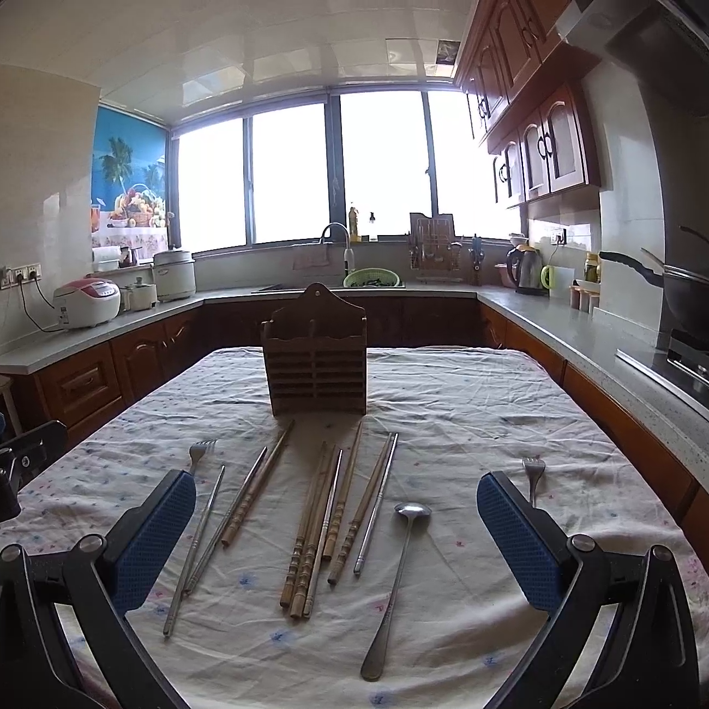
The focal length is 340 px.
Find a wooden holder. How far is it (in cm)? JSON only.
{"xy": [314, 338], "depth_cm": 45.9}
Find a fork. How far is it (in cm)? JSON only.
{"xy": [535, 466], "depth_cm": 31.3}
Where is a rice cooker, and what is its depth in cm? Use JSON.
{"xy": [172, 266], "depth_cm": 172.8}
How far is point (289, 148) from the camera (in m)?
2.051
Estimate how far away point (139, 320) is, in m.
1.235
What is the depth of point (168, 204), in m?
2.233
